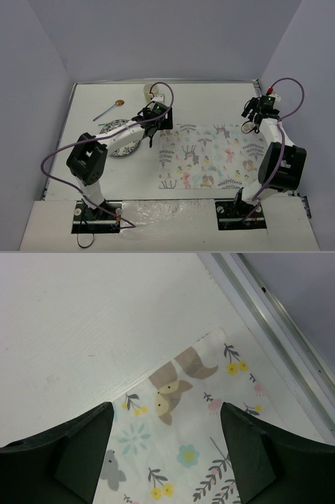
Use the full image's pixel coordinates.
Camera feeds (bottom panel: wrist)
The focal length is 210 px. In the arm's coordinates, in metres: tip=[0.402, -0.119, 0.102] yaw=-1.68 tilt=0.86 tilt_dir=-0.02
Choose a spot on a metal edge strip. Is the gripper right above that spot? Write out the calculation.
Metal edge strip: at (271, 321)
Where the gripper would land: (175, 395)
Offset right in the image: about 0.112 m
Offset up in the image: about 0.085 m
Image right, in the arm's axes = (cos(yaw), sin(yaw)) = (cos(-1.68), sin(-1.68)) = (-0.109, -0.994)
Image up, in the arm's axes = (-sin(yaw), cos(yaw)) = (0.994, -0.109)
Move = offset right * image right + offset up * image up = 0.112 * (-0.109, -0.994) + 0.085 * (0.994, -0.109) = (0.072, -0.121) m
Goal = tip + move = (0.402, -0.119) + (0.072, -0.121) = (0.474, -0.240) m
Distance to move = sqrt(0.072^2 + (-0.121)^2) = 0.141 m
Lined up (within 0.02 m)? 0.141 >= 0.02, so no
